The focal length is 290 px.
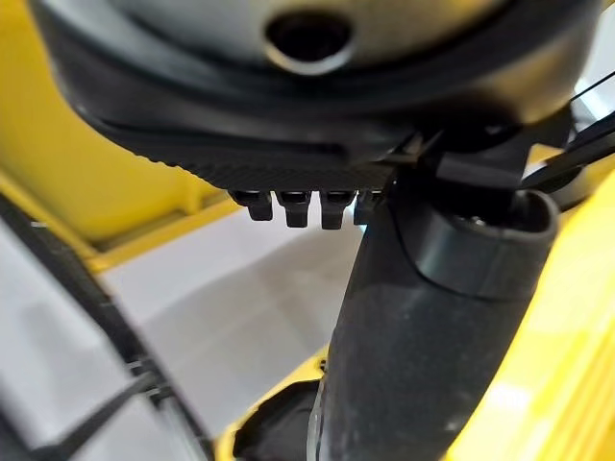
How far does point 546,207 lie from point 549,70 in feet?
0.090

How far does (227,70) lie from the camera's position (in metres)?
0.050

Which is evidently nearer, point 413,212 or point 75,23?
point 75,23

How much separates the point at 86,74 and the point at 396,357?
0.278 feet

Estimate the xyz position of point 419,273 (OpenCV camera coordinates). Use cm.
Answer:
(2.3, 0.7, 6.7)

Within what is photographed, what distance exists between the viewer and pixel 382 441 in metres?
0.079

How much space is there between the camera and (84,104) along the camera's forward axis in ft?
0.175

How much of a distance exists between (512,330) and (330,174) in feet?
0.182

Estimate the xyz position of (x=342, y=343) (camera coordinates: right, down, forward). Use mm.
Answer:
(6, 30, 86)

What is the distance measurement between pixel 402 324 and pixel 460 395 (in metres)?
0.021

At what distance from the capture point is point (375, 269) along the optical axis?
0.076m

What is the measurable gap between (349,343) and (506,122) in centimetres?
6.5

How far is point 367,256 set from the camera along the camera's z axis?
0.078 m

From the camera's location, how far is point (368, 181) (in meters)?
0.077

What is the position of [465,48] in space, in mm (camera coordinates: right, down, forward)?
(24, -32, 47)

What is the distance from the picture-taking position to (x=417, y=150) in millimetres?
61

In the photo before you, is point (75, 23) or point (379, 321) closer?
point (75, 23)

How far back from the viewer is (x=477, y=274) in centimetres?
6.2

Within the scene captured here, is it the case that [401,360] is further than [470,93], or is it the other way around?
[401,360]

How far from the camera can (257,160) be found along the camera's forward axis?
0.204 feet
